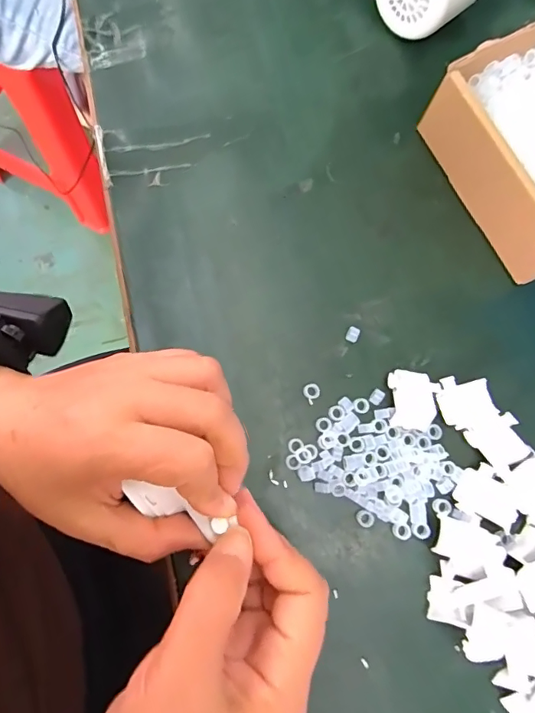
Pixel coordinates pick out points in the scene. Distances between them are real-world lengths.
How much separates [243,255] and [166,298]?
0.189ft

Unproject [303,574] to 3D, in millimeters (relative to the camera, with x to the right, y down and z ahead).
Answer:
(15, 93, 211)

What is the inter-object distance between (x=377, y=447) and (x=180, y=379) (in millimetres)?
132

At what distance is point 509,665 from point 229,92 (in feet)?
1.245

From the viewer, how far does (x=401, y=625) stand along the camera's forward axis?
10.67 inches

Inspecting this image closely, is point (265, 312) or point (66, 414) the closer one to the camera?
point (66, 414)

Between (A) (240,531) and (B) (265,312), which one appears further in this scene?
(B) (265,312)

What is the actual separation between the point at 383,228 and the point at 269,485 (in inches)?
7.11

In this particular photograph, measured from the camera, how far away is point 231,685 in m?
0.190

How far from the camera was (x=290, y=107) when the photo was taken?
32.4 centimetres

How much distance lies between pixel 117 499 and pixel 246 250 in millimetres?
171

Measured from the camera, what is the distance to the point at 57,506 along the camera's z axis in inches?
8.19

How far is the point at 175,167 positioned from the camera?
30.7 centimetres

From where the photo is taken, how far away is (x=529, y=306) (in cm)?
31.3

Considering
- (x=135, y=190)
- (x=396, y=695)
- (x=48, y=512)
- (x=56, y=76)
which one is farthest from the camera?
(x=56, y=76)

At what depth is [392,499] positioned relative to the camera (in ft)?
0.912

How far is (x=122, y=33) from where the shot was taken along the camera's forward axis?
12.88 inches

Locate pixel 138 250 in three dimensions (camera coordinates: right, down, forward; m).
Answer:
(-0.084, -0.069, 0.296)

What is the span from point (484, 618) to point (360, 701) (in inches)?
3.10

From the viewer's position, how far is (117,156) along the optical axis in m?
0.301

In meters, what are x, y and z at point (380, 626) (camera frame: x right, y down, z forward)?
(0.060, 0.146, 0.271)

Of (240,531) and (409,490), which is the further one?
(409,490)

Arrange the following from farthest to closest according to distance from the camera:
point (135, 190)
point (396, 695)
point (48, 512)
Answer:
point (135, 190)
point (396, 695)
point (48, 512)
